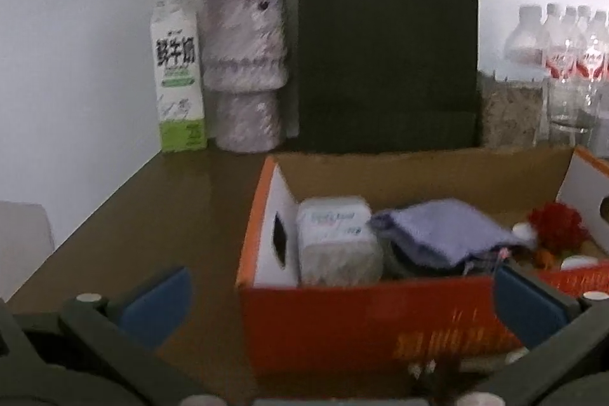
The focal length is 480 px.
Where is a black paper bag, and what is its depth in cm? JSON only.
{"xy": [388, 38], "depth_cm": 64.3}
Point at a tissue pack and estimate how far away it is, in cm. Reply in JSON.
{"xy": [338, 235], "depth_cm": 36.8}
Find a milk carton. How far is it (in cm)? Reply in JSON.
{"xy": [179, 82], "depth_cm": 68.4}
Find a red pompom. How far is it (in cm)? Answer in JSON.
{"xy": [557, 225], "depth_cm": 40.2}
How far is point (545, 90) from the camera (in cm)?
67.7
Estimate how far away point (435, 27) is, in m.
0.634
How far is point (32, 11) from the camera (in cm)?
74.1
